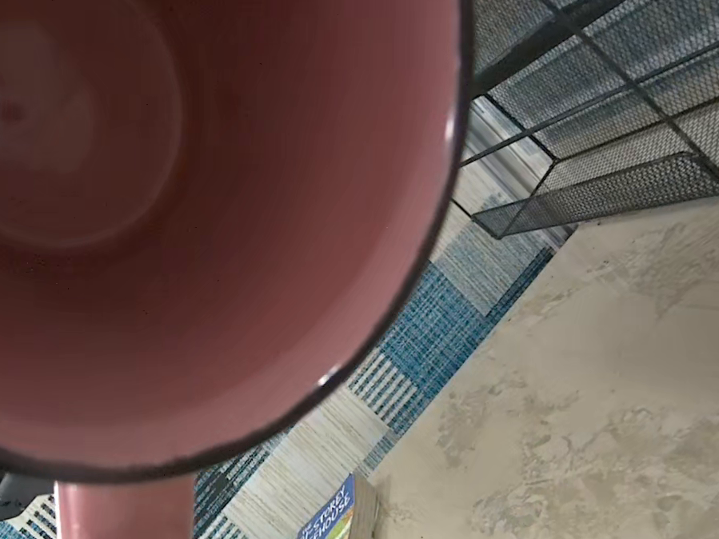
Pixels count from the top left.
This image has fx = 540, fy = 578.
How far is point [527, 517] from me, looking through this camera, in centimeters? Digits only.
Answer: 45.4
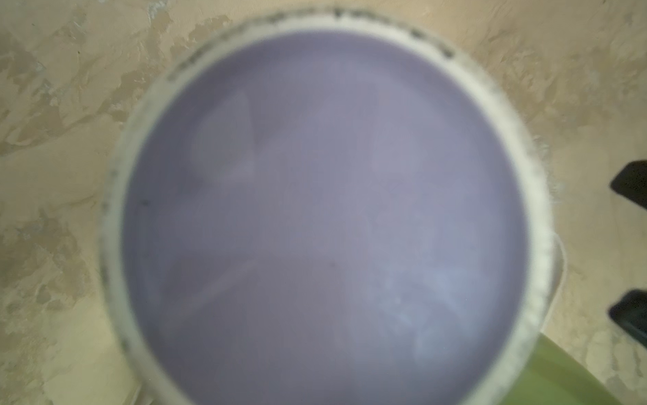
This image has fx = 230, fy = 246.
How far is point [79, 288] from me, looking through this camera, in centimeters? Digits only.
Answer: 18.5
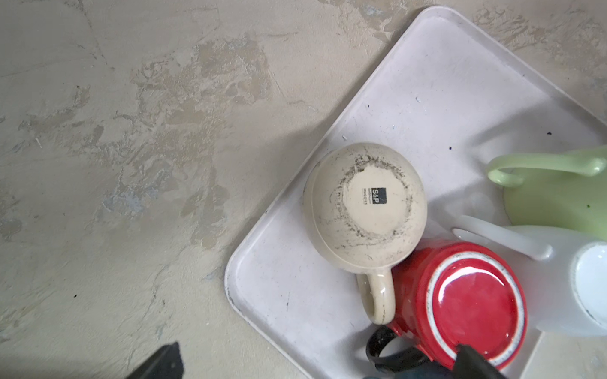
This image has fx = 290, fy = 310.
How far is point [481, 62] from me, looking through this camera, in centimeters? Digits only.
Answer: 31.7
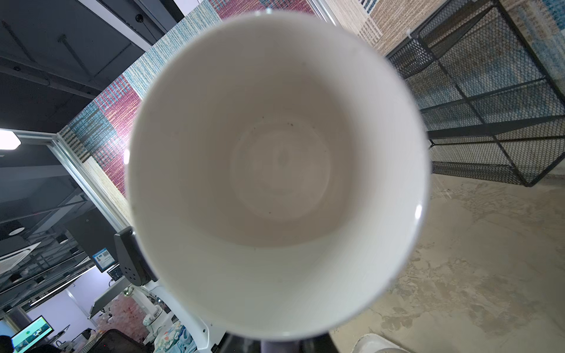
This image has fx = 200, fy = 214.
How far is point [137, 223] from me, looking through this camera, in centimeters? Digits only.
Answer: 6.3
